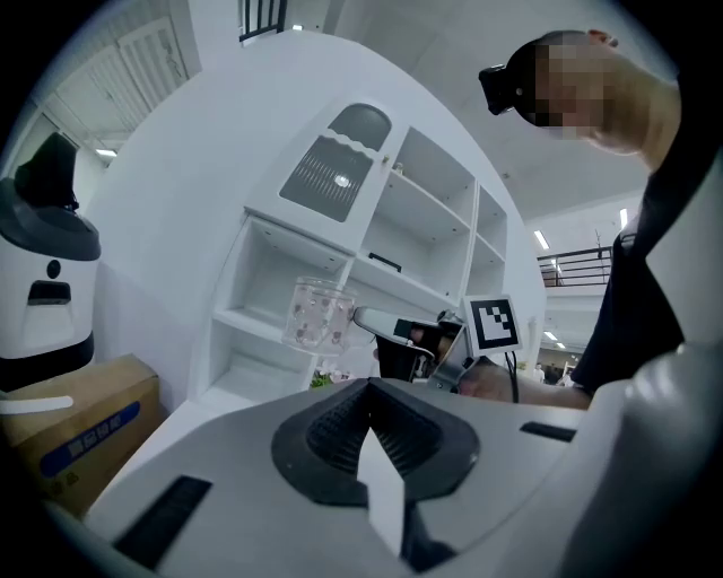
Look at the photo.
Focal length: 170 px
### What's the depth to the point at 322,202?
Roughly 39.5 centimetres

### Measure how far the point at 410,444 and the point at 322,202 are from each other.
Roughly 46.2 centimetres

### the depth at the point at 381,206?
Roughly 65.9 centimetres

### in the picture how much farther away the point at 394,272 is than the point at 303,305
Roughly 27.2 centimetres

### Please tell me the depth of the point at 410,444 as seen from the camera.
Roughly 6.6 centimetres

